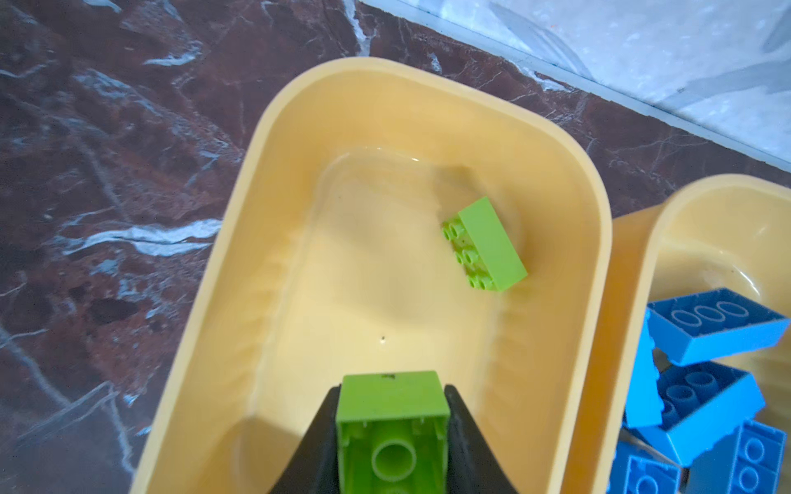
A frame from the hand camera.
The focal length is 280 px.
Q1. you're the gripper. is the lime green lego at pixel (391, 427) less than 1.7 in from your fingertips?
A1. Yep

